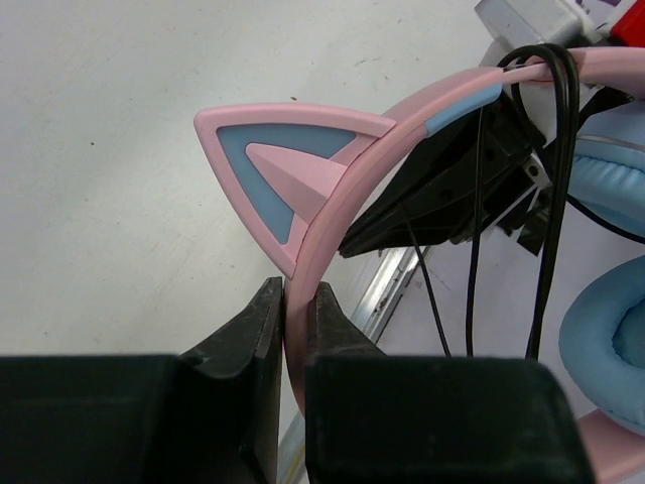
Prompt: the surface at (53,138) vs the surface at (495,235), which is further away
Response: The surface at (495,235).

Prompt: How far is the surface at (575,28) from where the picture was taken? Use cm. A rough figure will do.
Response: 16 cm.

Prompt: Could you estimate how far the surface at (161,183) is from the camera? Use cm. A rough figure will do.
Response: 41 cm.

